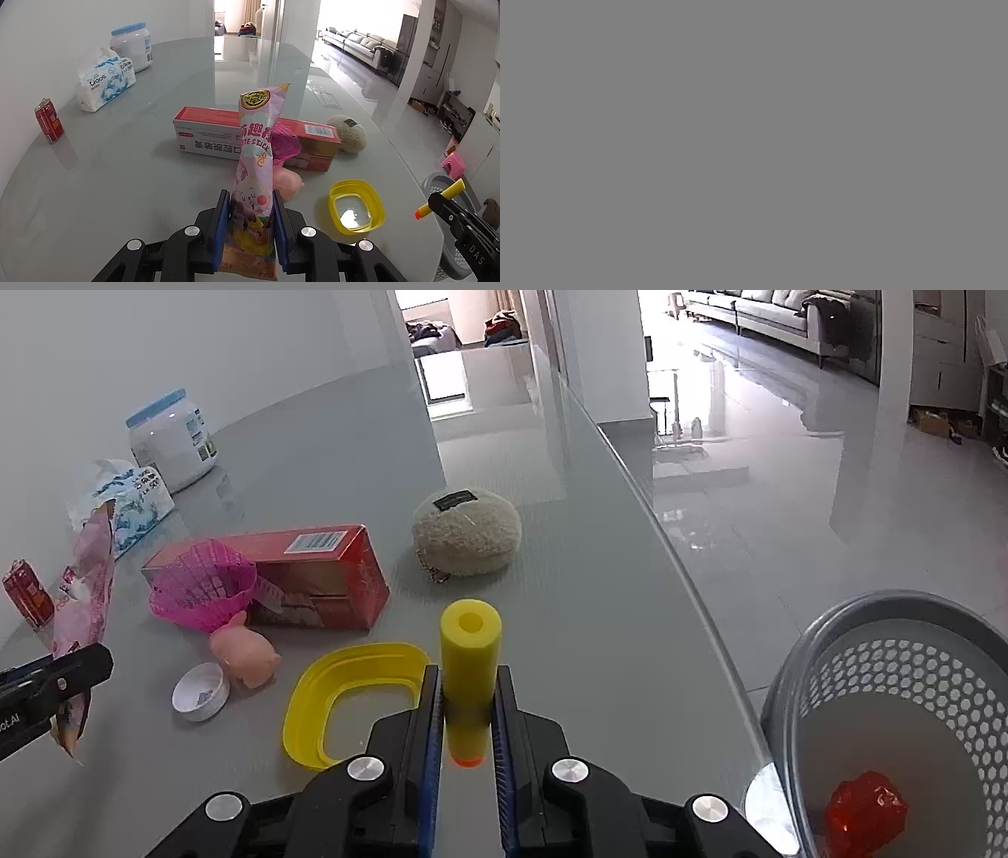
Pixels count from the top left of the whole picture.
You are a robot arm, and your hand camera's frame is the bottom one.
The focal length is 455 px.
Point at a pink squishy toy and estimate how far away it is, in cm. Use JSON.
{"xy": [243, 654], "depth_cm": 22.5}
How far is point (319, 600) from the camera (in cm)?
25.2
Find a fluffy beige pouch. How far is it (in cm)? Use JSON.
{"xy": [465, 538], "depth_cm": 25.4}
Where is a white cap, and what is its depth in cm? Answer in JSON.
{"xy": [198, 691], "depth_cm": 23.9}
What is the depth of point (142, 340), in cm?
74.1
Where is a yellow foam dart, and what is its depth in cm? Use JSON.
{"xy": [467, 665], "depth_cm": 9.0}
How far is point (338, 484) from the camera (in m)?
0.461
